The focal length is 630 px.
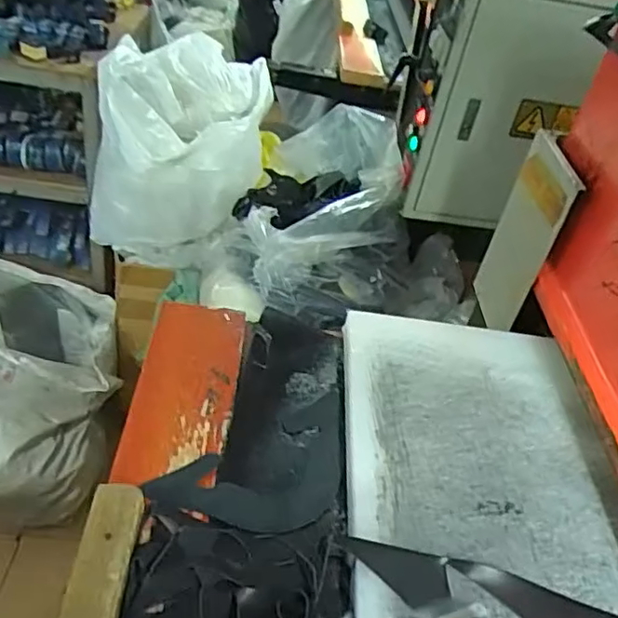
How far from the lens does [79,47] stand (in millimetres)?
1221

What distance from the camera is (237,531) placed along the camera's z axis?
592 mm

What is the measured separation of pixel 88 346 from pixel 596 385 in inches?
45.19

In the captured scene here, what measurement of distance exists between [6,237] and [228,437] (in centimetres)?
119.2

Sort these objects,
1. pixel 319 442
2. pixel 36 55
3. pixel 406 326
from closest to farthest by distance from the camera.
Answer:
pixel 319 442 < pixel 406 326 < pixel 36 55

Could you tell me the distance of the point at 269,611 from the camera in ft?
1.746

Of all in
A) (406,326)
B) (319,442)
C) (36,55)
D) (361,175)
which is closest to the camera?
(319,442)

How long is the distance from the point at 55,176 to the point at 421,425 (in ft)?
3.462

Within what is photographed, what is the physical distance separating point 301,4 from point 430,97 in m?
1.231

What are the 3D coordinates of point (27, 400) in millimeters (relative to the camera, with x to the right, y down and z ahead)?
(-651, 212, 1446)

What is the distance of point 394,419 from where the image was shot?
27.77 inches

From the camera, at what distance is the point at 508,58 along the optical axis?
44.86 inches

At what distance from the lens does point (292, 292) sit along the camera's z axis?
121.4cm

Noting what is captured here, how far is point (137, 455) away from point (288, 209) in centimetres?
77.1

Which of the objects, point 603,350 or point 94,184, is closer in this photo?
point 603,350

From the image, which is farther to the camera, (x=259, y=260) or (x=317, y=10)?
(x=317, y=10)

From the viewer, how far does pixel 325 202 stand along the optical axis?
4.091 feet

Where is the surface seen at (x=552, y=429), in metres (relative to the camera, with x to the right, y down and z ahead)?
(0.287, 0.142, 0.737)

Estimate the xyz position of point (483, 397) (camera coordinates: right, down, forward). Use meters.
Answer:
(0.211, 0.107, 0.754)

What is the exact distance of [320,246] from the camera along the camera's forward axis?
1202 mm

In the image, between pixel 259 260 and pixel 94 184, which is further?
pixel 94 184

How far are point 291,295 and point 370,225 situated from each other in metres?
0.228

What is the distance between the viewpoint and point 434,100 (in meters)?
1.232
